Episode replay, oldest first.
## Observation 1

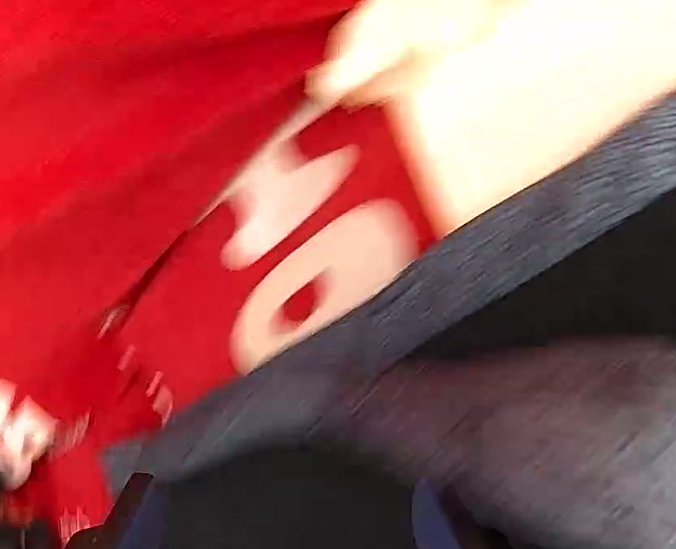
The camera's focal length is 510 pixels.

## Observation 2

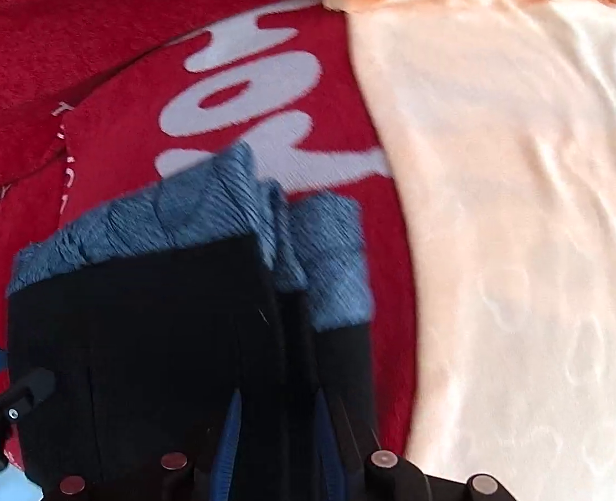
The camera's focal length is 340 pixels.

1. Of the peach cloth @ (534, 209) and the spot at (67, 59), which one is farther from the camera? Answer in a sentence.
I'd go with the spot at (67, 59).
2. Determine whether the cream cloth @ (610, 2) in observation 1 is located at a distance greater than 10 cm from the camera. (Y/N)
Y.
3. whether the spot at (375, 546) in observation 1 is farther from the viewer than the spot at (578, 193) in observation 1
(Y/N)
Y.
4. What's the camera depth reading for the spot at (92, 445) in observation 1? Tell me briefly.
About 52.1 cm from the camera.
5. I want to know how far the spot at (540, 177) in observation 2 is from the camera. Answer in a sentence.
It's about 16.2 cm away.
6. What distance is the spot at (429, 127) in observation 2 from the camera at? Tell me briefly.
Approximately 18.3 cm.
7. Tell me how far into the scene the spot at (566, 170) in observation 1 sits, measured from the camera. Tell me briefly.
About 16.2 cm from the camera.
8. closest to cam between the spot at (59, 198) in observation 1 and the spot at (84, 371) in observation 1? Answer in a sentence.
The spot at (59, 198) in observation 1 is nearer the lens.
